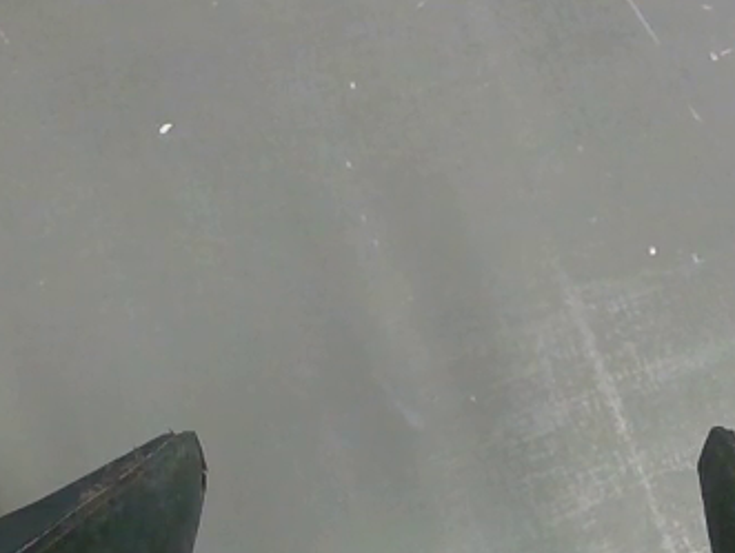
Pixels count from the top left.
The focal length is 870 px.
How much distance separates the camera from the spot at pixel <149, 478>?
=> The camera is 12.6 cm from the spot at pixel <149, 478>.
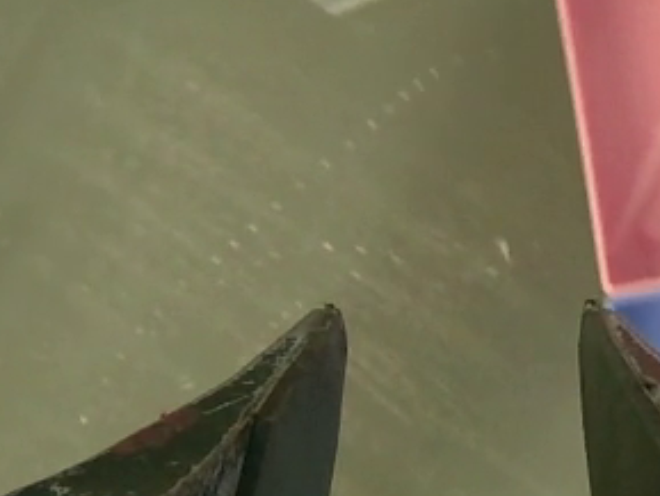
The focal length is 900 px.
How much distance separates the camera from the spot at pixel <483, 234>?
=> The camera is 39.1 cm from the spot at pixel <483, 234>.
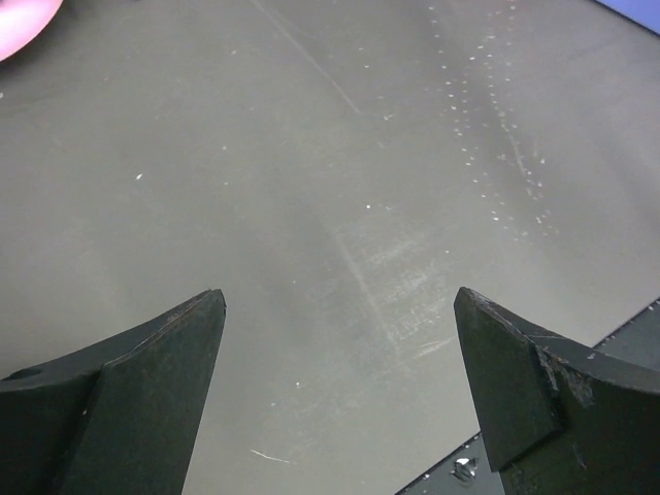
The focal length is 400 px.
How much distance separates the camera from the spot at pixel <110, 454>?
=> The camera is 7.8 cm from the spot at pixel <110, 454>.
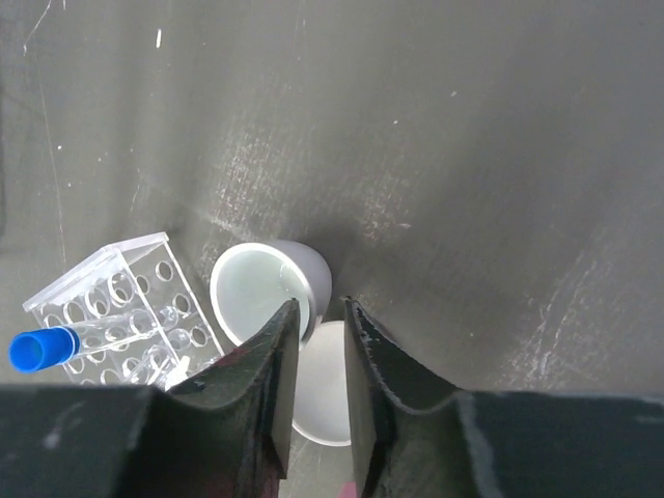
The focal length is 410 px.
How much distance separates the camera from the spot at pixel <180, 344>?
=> The camera is 20.4 cm from the spot at pixel <180, 344>.
